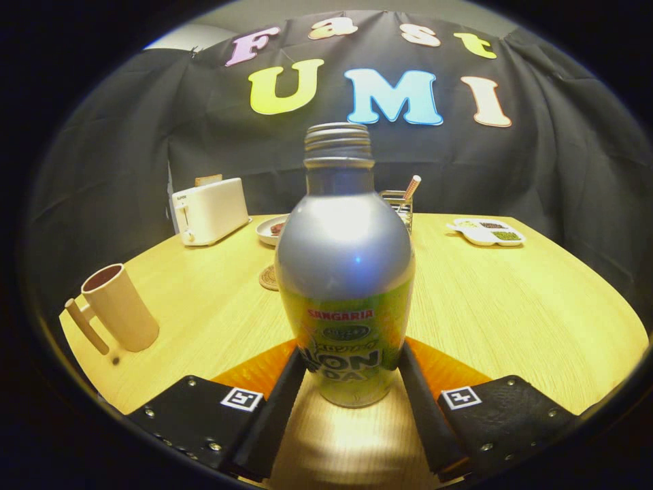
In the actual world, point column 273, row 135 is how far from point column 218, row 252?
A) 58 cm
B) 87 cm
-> A
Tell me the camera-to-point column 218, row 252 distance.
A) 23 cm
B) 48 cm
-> B
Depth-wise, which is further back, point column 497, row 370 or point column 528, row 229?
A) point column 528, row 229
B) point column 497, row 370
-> A
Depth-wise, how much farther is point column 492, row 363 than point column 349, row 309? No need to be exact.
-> 5 cm.
